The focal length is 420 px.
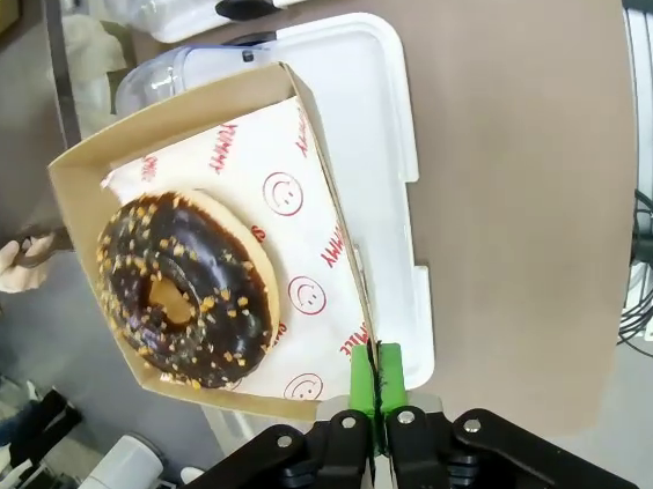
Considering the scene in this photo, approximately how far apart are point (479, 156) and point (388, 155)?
0.322 feet

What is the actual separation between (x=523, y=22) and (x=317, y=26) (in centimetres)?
21.1

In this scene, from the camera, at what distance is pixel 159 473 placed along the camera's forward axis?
2.619 metres

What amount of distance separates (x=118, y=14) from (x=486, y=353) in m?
0.649

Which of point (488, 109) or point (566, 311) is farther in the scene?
point (566, 311)

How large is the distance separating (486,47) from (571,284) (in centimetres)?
28.5

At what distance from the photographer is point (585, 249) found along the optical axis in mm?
413

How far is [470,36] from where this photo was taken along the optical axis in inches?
14.63

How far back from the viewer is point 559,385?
1.596 feet

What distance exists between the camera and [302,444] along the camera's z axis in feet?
0.310

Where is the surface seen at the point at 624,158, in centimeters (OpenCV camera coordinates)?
(31.7, -9.3, 36.2)

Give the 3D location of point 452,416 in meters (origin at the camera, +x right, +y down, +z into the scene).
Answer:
(0.182, 0.251, 0.558)

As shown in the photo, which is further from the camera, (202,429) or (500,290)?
(202,429)

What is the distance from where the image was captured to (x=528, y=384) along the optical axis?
50.1 centimetres

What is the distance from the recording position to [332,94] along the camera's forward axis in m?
0.431

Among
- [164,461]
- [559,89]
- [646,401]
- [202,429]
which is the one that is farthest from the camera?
[164,461]

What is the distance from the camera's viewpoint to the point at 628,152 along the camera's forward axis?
0.358 meters

